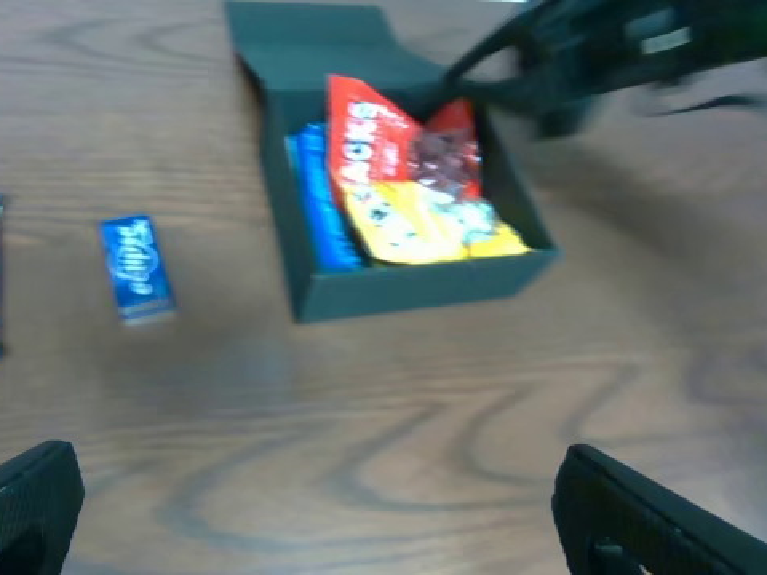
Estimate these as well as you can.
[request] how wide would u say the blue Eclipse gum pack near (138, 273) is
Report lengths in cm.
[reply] My estimate is 3.9 centimeters.
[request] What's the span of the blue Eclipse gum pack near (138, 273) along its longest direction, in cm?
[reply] Roughly 8.3 centimeters at its longest.
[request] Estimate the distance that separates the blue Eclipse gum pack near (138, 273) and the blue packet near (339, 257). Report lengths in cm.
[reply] ~15.1 centimeters
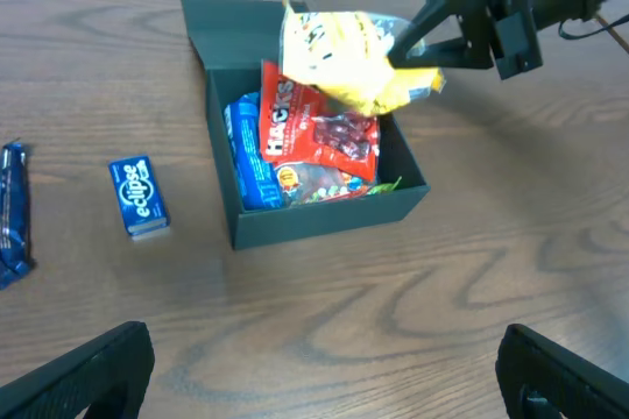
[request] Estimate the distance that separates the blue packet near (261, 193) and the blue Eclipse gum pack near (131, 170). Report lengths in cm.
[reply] ~13.5 centimeters
